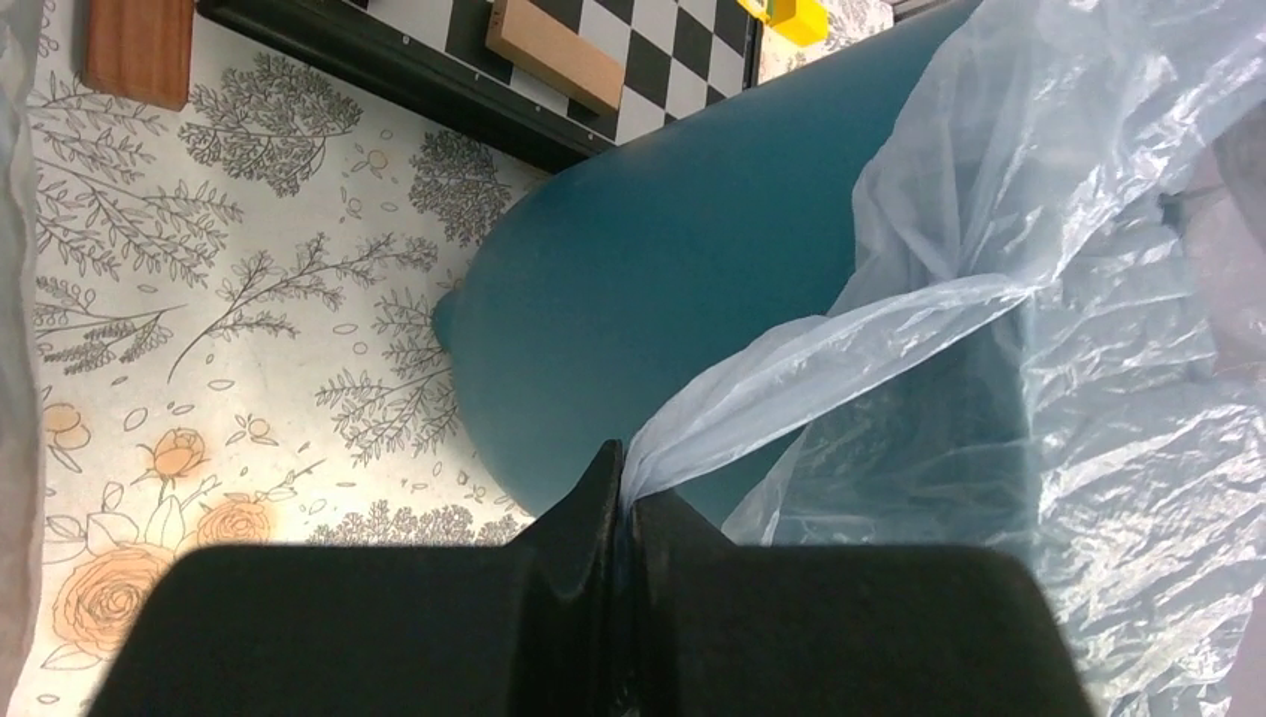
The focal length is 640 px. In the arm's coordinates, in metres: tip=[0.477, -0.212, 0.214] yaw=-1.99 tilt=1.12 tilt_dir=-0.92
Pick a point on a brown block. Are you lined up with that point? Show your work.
Brown block: pixel (147, 60)
Spot straight below the gripper: (321, 415)
Gap right in the image ~ -0.070 m
Gap up in the image ~ 0.133 m
Image right, in the arm's axes = (cos(yaw), sin(yaw)) = (cos(-1.99), sin(-1.99)) = (-0.407, -0.913)
Image up, in the arm's axes = (-sin(yaw), cos(yaw)) = (0.913, -0.407)
Move = gap right * image right + gap up * image up = -0.070 * (-0.407, -0.913) + 0.133 * (0.913, -0.407) = (0.150, 0.010) m
New position = tip + move = (0.477, -0.212) + (0.150, 0.010) = (0.627, -0.202) m
Distance to move = sqrt(0.150**2 + 0.010**2) = 0.150 m
Lined up (within 0.02 m)? 0.150 >= 0.02, so no
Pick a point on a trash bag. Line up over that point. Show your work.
Trash bag: pixel (1017, 381)
Spot straight below the gripper: (321, 415)
Gap right in the image ~ 0.040 m
Gap up in the image ~ 0.015 m
Image right, in the arm's axes = (cos(yaw), sin(yaw)) = (cos(-1.99), sin(-1.99)) = (-0.407, -0.913)
Image up, in the arm's axes = (-sin(yaw), cos(yaw)) = (0.913, -0.407)
Move = gap right * image right + gap up * image up = 0.040 * (-0.407, -0.913) + 0.015 * (0.913, -0.407) = (-0.003, -0.043) m
New position = tip + move = (0.477, -0.212) + (-0.003, -0.043) = (0.474, -0.255) m
Distance to move = sqrt((-0.003)**2 + (-0.043)**2) = 0.043 m
Lined up before the move (within 0.02 m)? 0.043 >= 0.02, so no
